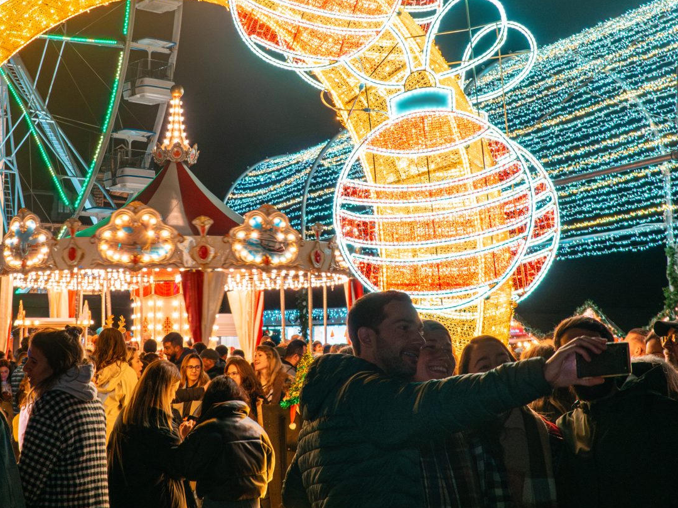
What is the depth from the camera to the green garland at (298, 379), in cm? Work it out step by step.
Opposite edges: (299, 340), (287, 410)
Actual size across the view ≈ 45.9 cm
Apparent size = √((299 - 287)² + (410 - 340)²) = 71 px
Focal length ≈ 1040 px
Depth = focal length × actual size / apparent size = 1040 × 45.9 / 71 = 672.3 cm
